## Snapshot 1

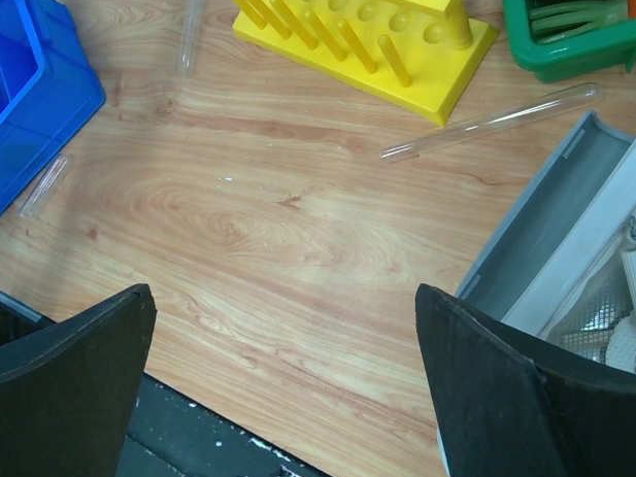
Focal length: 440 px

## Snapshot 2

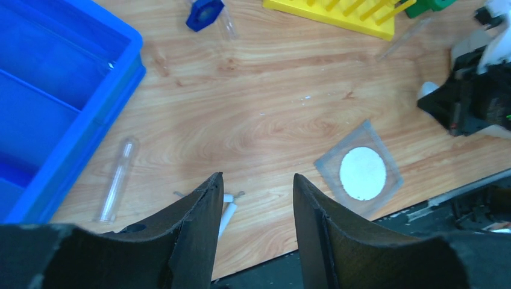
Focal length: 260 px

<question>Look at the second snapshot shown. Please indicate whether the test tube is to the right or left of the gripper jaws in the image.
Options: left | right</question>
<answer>left</answer>
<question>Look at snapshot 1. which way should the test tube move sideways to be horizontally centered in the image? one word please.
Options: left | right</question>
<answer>left</answer>
